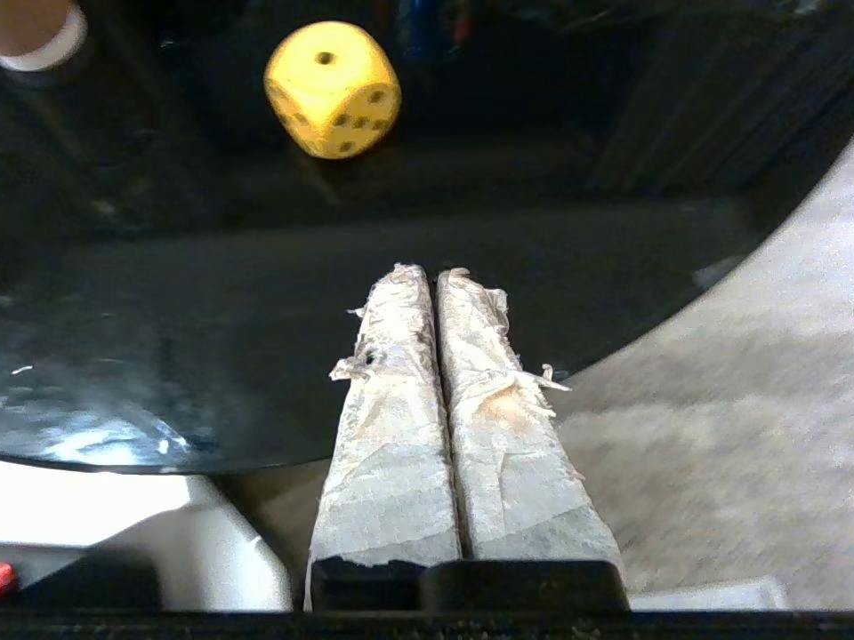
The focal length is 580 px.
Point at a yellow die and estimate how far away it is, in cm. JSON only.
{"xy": [333, 92], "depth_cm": 27.1}
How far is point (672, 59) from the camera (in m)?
0.319
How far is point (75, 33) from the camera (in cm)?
35.0
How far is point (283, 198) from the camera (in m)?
0.309
